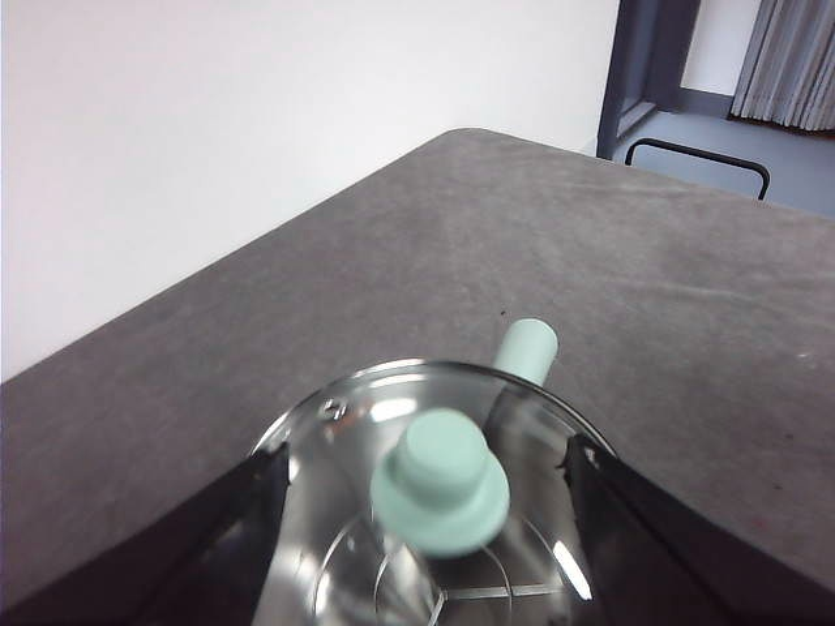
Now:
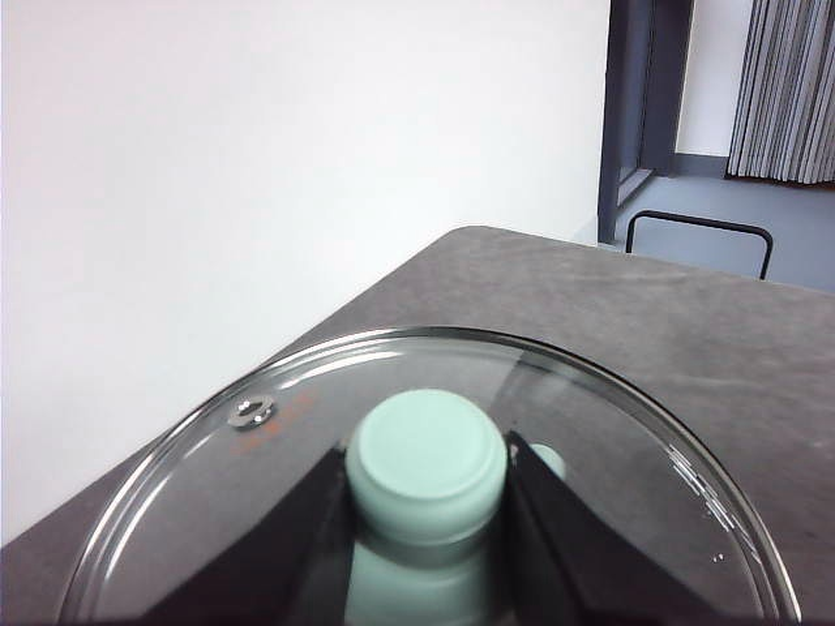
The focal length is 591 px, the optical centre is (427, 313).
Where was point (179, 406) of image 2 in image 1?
[155, 279]
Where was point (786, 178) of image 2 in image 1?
[788, 122]
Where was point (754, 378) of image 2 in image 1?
[744, 291]
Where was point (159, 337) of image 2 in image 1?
[135, 202]
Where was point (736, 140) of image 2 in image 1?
[743, 79]
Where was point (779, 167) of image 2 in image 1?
[783, 111]
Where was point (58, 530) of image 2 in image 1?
[26, 389]
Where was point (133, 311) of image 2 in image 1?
[108, 169]
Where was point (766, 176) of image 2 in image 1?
[769, 120]
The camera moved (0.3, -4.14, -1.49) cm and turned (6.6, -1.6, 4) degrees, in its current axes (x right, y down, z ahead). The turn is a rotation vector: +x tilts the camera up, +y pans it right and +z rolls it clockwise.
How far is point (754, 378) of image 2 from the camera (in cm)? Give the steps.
In image 1: (744, 291)
Lens distortion: small
Corrected for the turn = (744, 291) rotated by (-6.6, 1.6, -4) degrees = (766, 336)
Shift in y = 336 − 378 = -42 px
Pixels from centre = 336 − 313 = 23 px
Depth = (focal length × move down − pixels from centre × move ahead) ÷ shift = (591 × (-4.14) − 23 × (-1.49)) ÷ (-42) = (-2446.74 − (-34.27)) ÷ (-42) = -2412.47 ÷ (-42) = 57.4 cm
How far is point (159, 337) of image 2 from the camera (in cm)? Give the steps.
In image 1: (135, 202)
Lens distortion: small
Corrected for the turn = (135, 202) rotated by (-6.6, 1.6, -4) degrees = (154, 292)
Shift in y = 292 − 337 = -45 px
Pixels from centre = 292 − 313 = -21 px
Depth = (focal length × move down − pixels from centre × move ahead) ÷ shift = (591 × (-4.14) − (-21) × (-1.49)) ÷ (-45) = (-2446.74 − 31.29) ÷ (-45) = -2478.03 ÷ (-45) = 55.1 cm
